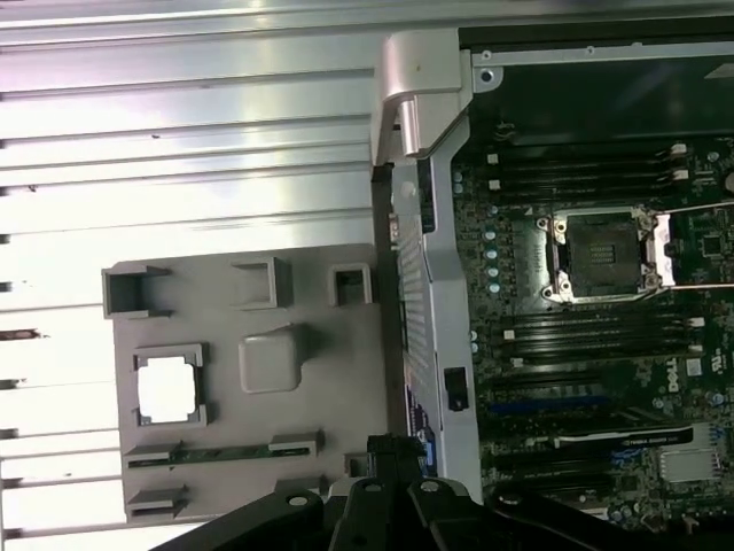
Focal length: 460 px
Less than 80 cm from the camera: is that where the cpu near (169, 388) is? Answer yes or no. yes
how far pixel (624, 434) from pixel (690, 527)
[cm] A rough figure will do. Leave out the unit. 15
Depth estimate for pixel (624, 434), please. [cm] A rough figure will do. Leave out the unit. 29
